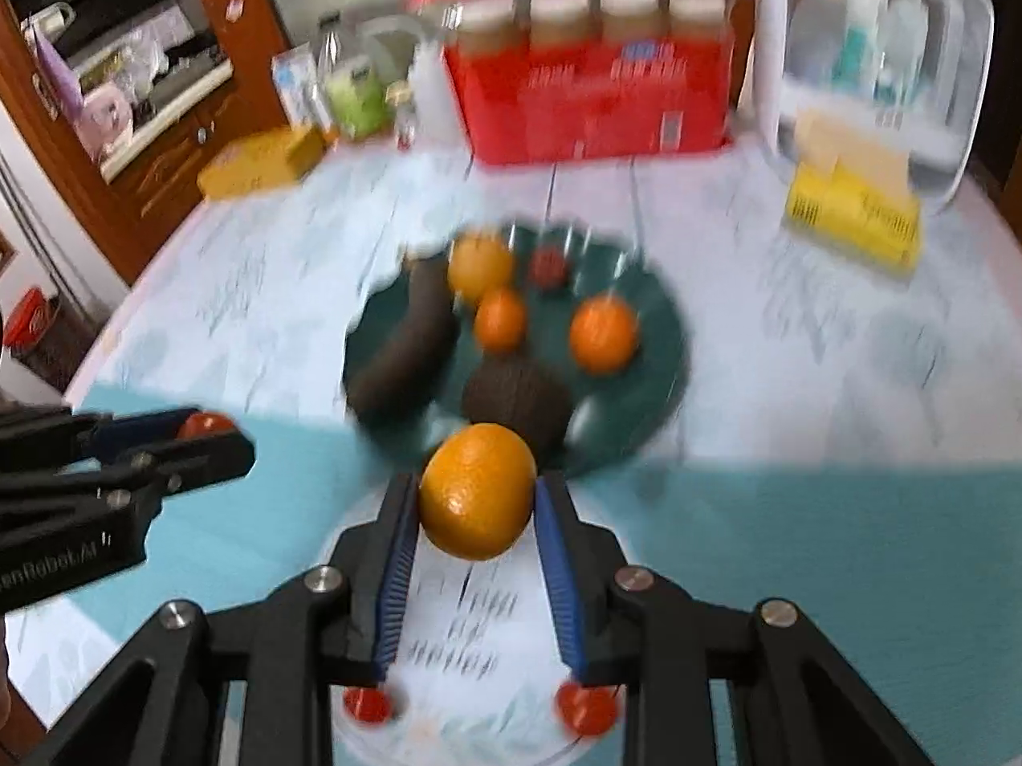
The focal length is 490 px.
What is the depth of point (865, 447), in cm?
24.7
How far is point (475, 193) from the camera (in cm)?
49.8
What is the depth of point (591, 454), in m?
0.273
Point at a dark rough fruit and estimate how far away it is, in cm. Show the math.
Location: (515, 393)
Edge pixels: (473, 372), (566, 430)
Size in pixels = √((566 − 473)² + (430 − 372)²) = 110 px
True size ≈ 6.2 cm
Depth = focal length × true size ÷ size in pixels = 490 × 6.2 ÷ 110 = 27.6 cm
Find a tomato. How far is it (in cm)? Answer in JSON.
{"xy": [587, 712], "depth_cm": 18.4}
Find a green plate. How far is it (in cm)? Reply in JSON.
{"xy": [623, 412], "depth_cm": 29.0}
